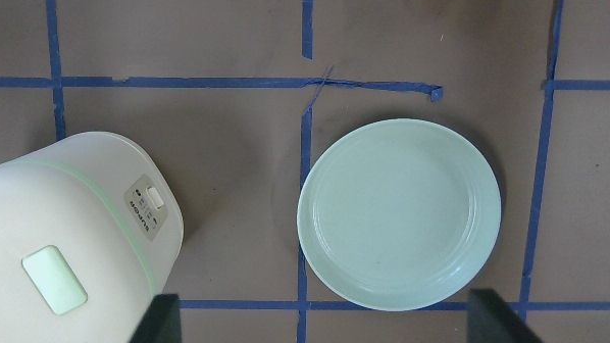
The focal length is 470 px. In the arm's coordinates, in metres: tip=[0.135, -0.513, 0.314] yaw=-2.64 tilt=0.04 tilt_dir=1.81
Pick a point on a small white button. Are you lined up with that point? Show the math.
Small white button: at (153, 192)
Spot straight below the gripper: (302, 145)
Gap right in the picture ~ -0.129 m
Gap up in the picture ~ -0.025 m
Picture right, in the arm's axes = (cos(yaw), sin(yaw)) = (cos(-2.64), sin(-2.64)) = (-0.877, -0.481)
Picture up, in the arm's axes = (-sin(yaw), cos(yaw)) = (0.481, -0.877)
Move = gap right * picture right + gap up * picture up = -0.129 * (-0.877, -0.481) + (-0.025) * (0.481, -0.877) = (0.101, 0.084) m
Target = tip + move = (0.135, -0.513) + (0.101, 0.084) = (0.236, -0.429) m
Length of the move = sqrt(0.101**2 + 0.084**2) = 0.131 m
Lined up (within 0.02 m)? 0.131 >= 0.02, so no
